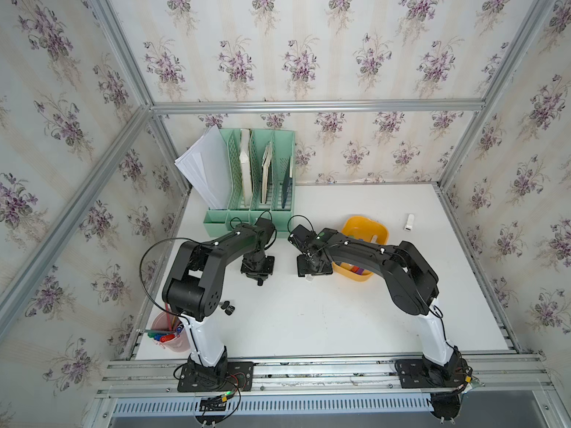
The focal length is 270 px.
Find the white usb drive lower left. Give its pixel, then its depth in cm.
(256, 310), 87.1 cm
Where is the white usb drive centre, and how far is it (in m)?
(302, 285), 0.924 m
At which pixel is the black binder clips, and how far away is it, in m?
(229, 310), 0.858 m
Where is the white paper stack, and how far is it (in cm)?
(207, 165), 96.5 cm
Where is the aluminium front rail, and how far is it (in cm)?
(293, 378), 75.3 cm
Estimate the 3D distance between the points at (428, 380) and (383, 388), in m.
0.121
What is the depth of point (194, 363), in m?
0.636
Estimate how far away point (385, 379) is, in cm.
74.6
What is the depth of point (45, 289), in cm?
59.4
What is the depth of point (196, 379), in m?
0.738
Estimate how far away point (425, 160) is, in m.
1.194
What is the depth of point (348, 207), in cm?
115.1
